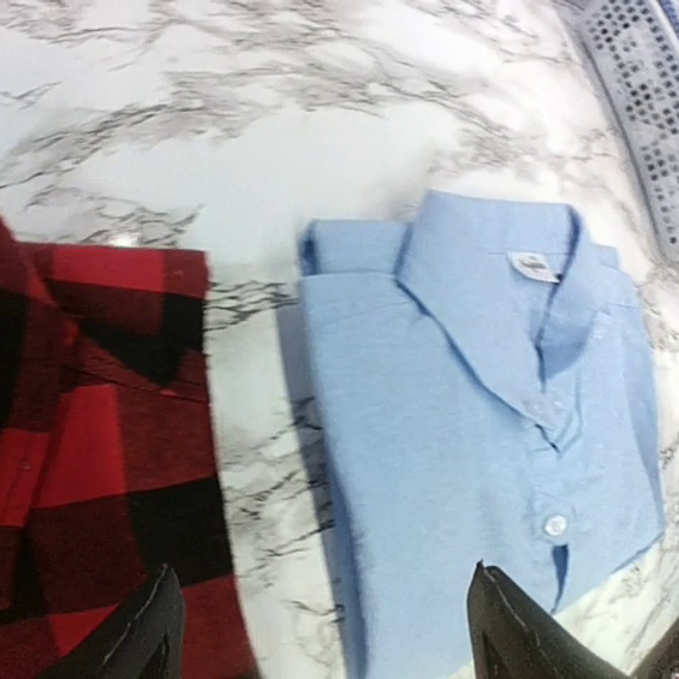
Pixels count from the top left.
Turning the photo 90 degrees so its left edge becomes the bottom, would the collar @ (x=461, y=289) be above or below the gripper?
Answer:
above
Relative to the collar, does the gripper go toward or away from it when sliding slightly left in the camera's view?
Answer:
away from
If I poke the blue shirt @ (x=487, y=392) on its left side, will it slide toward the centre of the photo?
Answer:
no
